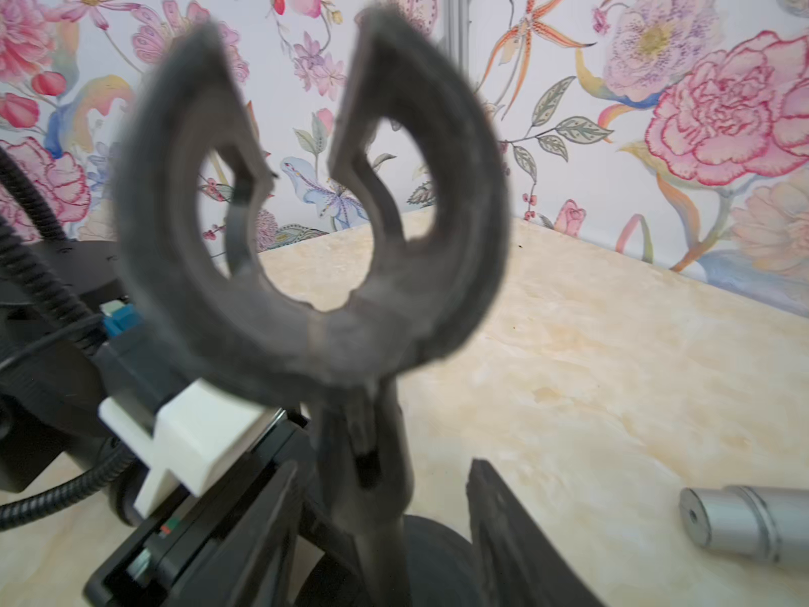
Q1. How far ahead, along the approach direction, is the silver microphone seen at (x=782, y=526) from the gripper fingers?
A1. 35 millimeters

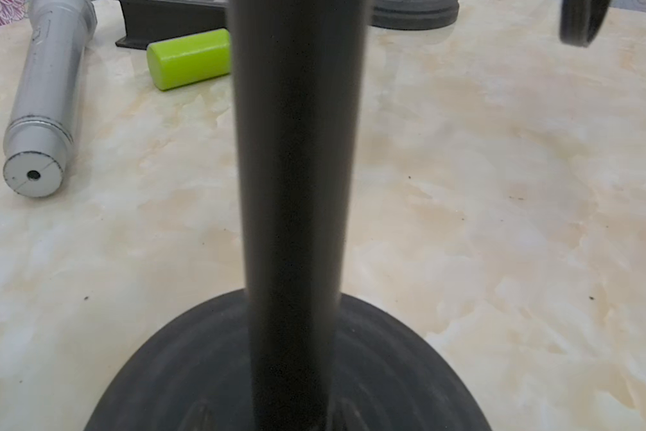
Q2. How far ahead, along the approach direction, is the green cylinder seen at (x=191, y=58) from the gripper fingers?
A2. 244 millimeters

